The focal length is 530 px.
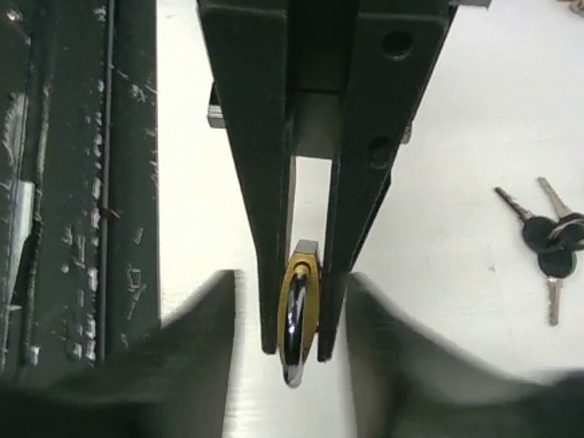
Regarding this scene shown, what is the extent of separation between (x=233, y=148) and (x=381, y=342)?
3.01 inches

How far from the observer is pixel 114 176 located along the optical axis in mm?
401

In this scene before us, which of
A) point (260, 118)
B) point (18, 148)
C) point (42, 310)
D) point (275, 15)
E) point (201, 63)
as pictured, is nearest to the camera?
point (275, 15)

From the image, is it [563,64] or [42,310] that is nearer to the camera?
[42,310]

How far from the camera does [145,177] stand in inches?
15.78

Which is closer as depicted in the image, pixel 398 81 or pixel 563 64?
pixel 398 81

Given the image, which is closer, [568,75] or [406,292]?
[406,292]

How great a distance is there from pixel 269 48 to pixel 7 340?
0.312 meters

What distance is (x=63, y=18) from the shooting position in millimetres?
447

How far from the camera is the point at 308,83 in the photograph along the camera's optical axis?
0.159 metres

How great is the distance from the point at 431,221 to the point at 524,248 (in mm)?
70

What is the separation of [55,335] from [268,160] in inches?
10.55

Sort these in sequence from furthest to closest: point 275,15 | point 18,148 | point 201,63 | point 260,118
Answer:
point 201,63, point 18,148, point 260,118, point 275,15

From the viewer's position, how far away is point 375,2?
0.390 feet

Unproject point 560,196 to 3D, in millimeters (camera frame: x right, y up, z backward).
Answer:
(207, 18, -401)

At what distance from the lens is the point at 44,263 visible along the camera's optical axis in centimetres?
36.7

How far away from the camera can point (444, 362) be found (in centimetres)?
8.4

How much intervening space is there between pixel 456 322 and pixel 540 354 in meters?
0.060

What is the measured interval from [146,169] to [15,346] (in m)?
0.153

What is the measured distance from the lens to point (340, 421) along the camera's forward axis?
33.6cm

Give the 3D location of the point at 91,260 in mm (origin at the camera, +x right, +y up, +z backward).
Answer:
(-141, -29, -370)

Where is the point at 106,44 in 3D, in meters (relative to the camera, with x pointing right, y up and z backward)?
(-0.157, 0.147, -0.442)

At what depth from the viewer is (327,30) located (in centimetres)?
13.7
